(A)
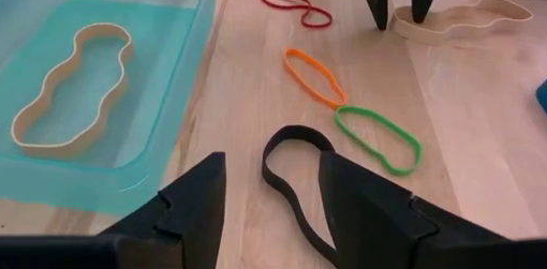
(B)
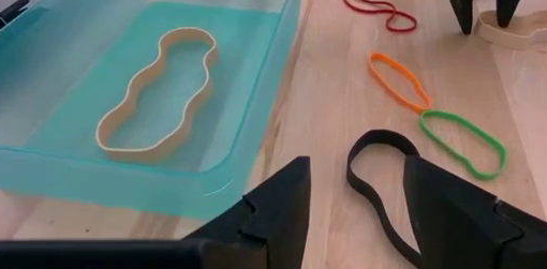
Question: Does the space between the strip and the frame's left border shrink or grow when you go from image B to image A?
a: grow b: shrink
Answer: b

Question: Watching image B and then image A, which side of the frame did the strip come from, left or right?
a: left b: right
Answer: b

